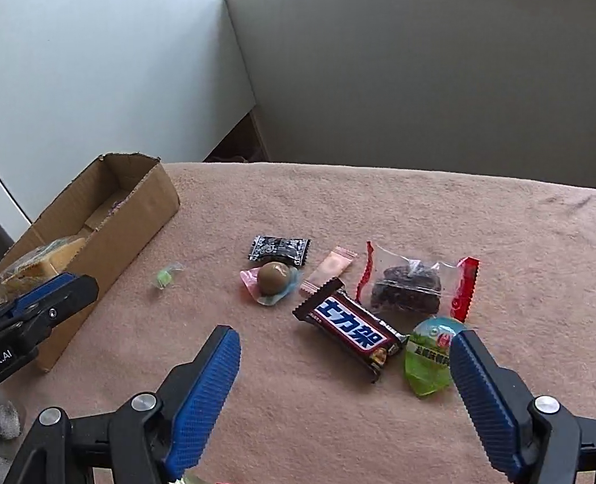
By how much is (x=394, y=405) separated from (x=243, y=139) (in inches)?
33.80

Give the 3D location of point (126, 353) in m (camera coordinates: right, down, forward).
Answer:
(-0.152, 0.096, 0.269)

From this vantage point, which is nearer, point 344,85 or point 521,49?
point 521,49

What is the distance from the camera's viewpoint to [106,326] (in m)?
0.29

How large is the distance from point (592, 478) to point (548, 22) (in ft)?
2.34

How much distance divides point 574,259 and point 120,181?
0.54 m

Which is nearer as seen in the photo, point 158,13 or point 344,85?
point 158,13

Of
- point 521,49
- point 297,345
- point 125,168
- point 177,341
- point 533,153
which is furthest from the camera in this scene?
point 533,153

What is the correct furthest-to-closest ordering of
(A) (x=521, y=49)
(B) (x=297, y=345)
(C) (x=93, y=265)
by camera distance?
(A) (x=521, y=49), (C) (x=93, y=265), (B) (x=297, y=345)

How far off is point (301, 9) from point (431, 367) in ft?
2.39

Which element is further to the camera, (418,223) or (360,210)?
(360,210)

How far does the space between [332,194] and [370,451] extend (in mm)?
238

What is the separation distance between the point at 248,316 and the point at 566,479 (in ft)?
0.81

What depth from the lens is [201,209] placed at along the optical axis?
380mm

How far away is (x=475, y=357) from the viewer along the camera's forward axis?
8.2 cm

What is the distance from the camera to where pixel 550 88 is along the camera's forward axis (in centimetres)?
52.8

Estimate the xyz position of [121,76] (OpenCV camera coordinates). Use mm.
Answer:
(-310, -277, 494)

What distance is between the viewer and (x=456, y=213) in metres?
0.28

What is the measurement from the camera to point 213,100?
0.72 meters

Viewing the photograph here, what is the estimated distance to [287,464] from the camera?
0.599 feet

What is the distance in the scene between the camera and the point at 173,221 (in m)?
0.38

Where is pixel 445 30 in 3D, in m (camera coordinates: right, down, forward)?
(0.276, -0.420, 0.550)

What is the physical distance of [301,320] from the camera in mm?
245
